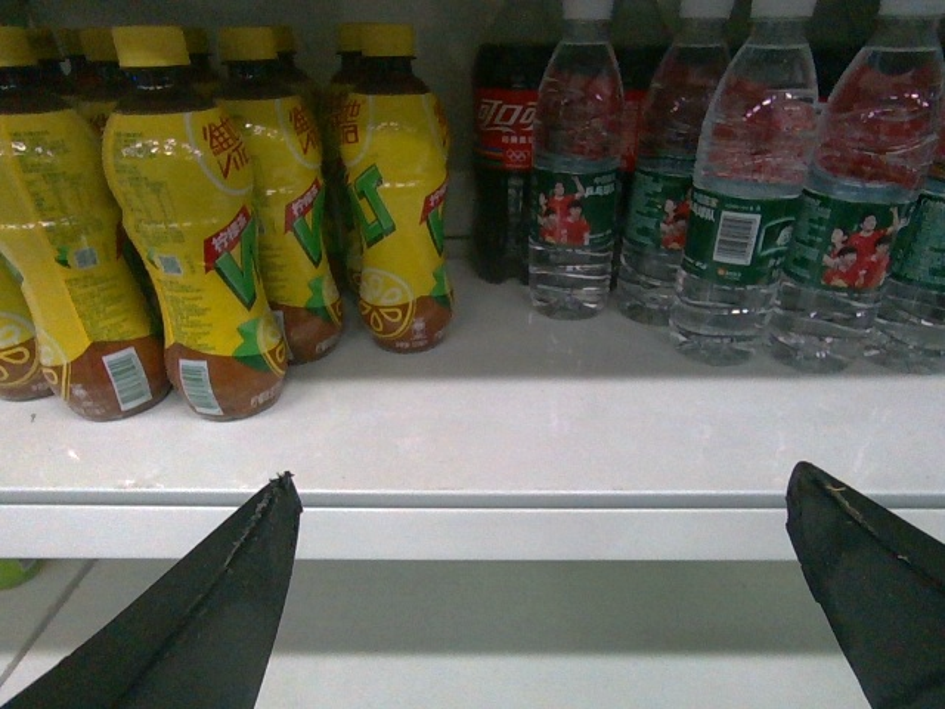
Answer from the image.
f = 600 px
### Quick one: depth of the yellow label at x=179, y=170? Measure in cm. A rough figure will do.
Roughly 27 cm from the viewpoint.

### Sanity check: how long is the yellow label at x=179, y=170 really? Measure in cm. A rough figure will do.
About 12 cm, I think.

